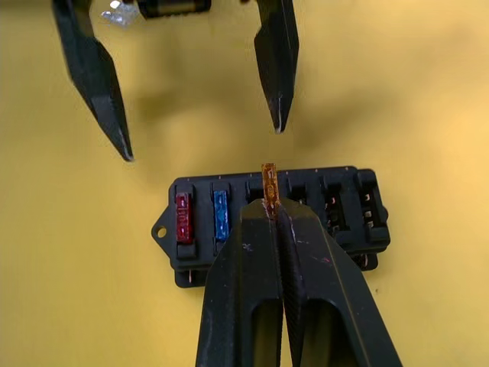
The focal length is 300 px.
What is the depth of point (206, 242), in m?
0.13
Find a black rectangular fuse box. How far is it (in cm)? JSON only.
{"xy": [341, 194], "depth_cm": 13.5}
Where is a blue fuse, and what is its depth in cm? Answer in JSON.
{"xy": [221, 221], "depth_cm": 12.8}
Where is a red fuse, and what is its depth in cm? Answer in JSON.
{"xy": [184, 204], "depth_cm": 12.8}
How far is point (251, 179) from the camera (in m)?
0.14
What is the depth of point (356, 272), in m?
0.07
